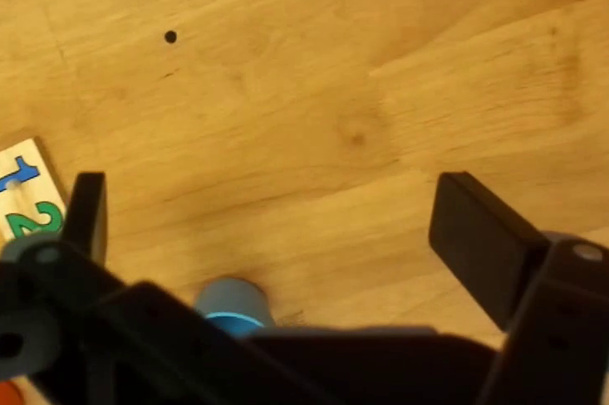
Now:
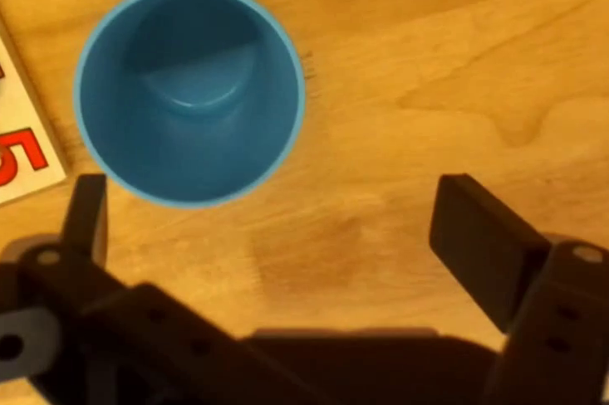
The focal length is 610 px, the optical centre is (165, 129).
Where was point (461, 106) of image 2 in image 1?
hidden
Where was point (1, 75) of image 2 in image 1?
hidden
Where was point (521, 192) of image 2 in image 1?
hidden
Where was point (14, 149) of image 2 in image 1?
hidden
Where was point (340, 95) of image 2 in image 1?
hidden
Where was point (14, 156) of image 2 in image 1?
hidden
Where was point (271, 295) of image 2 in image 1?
out of view
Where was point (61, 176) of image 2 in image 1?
hidden
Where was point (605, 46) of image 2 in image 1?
hidden
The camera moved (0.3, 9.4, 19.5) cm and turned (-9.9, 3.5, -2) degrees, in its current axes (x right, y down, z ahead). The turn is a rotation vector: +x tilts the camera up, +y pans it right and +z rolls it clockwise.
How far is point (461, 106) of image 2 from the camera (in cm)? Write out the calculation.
Match in image 1: hidden, so can't triangulate
Depth ≈ 27.6 cm
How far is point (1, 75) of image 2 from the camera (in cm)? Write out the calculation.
Match in image 1: hidden, so can't triangulate
Depth ≈ 28.1 cm
